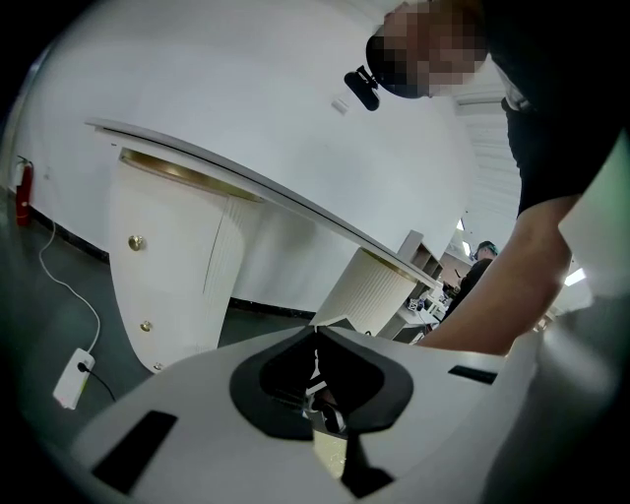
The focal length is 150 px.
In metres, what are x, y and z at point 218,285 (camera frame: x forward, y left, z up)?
(0.323, 0.234, -0.078)

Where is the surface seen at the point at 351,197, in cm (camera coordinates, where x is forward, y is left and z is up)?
(81.9, -21.9, 32.9)

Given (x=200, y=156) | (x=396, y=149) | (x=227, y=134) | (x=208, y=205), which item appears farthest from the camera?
(x=396, y=149)

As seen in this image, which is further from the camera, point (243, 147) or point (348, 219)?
point (348, 219)

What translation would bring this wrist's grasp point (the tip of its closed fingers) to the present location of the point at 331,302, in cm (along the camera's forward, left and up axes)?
(51.0, -6.5, -15.7)

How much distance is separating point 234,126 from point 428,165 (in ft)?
4.460

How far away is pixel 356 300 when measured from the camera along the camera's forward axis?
52.6 cm

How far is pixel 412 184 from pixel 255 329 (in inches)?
57.85

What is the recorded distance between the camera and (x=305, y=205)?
21.4cm

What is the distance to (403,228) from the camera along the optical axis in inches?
42.93

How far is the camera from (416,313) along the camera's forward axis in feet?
3.884

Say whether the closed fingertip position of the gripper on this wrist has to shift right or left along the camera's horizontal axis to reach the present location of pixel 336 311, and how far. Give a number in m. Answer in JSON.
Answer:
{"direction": "right", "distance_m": 0.081}

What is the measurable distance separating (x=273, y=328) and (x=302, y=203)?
0.890m

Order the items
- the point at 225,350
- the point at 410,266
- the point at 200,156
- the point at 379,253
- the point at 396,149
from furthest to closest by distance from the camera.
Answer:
the point at 396,149, the point at 410,266, the point at 379,253, the point at 200,156, the point at 225,350

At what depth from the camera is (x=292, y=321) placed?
3.327 feet

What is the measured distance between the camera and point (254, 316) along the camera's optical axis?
872 millimetres

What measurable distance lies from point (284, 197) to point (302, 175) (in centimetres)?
57.0

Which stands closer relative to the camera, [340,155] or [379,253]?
[379,253]

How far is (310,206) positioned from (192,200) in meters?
0.187

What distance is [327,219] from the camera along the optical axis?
0.791ft

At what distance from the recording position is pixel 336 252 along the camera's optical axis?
942 mm

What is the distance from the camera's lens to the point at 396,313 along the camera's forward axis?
1008mm

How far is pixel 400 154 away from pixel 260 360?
1.195 meters

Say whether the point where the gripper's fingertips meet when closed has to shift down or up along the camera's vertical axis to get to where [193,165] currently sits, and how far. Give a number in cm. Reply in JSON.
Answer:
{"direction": "up", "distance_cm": 15.2}

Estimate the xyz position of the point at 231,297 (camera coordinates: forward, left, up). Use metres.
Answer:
(0.808, 0.493, -0.263)

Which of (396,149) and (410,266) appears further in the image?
(396,149)

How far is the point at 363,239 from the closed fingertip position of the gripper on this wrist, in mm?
218
